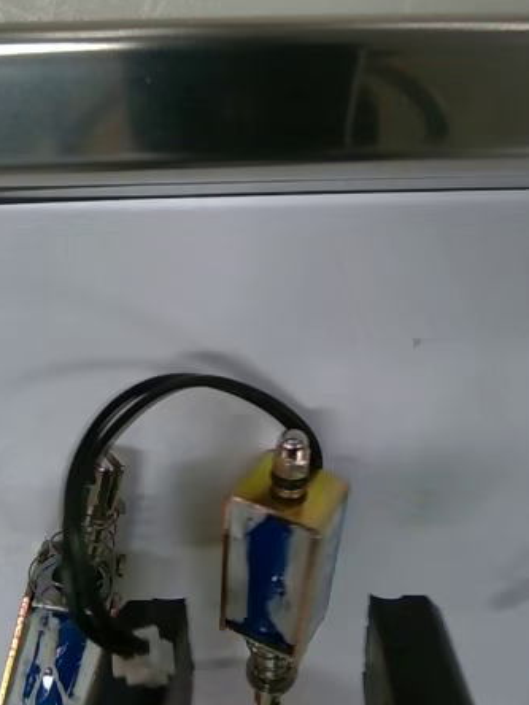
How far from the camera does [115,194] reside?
84mm

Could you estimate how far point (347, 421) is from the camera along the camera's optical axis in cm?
10.5

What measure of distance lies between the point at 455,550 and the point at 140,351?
71 mm

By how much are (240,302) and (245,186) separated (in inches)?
0.72

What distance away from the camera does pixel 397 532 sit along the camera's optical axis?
118 millimetres

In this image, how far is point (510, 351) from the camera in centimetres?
10.1

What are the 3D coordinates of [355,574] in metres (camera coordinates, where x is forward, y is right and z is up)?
(0.122, 0.018, -0.043)

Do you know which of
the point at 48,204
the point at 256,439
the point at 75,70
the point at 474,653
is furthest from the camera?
the point at 474,653

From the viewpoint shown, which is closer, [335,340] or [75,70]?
[75,70]

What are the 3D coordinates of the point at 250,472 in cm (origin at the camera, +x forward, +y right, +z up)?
(10.7, -0.2, -2.0)

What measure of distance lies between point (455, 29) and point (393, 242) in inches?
1.56

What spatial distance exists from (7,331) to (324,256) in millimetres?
49

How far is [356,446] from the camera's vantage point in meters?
0.108

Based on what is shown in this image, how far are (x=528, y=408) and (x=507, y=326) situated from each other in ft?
0.056

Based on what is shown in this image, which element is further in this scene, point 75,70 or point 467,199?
point 467,199

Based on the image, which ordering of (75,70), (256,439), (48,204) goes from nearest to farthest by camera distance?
1. (75,70)
2. (48,204)
3. (256,439)

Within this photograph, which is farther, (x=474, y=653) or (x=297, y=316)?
(x=474, y=653)

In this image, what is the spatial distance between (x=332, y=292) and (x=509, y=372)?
0.111 feet

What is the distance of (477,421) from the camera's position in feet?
0.351

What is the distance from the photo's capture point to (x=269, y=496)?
9.8 centimetres

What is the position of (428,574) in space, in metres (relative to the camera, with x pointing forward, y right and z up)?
(0.123, 0.032, -0.043)

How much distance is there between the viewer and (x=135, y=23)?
2.07 inches

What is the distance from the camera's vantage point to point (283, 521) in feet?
0.310
